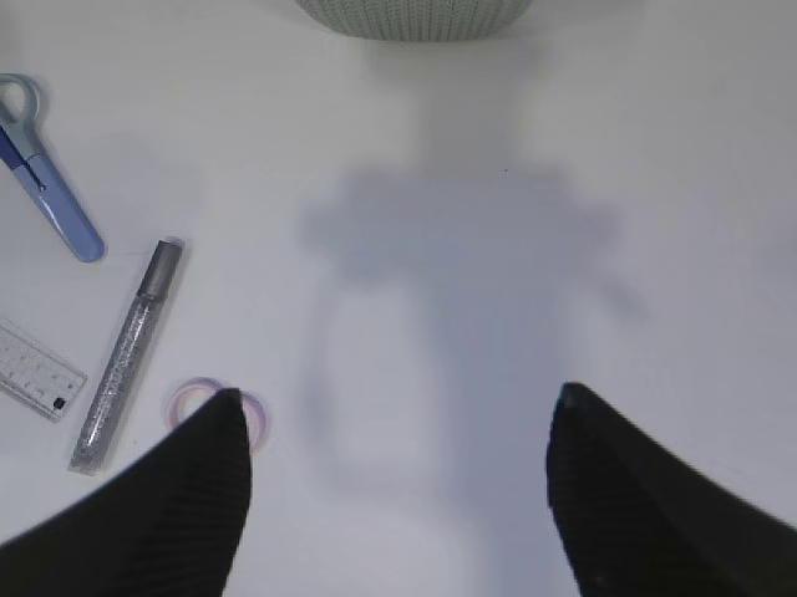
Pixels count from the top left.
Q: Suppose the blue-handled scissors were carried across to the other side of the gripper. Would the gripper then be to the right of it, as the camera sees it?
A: No.
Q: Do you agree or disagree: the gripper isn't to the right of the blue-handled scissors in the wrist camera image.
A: Disagree.
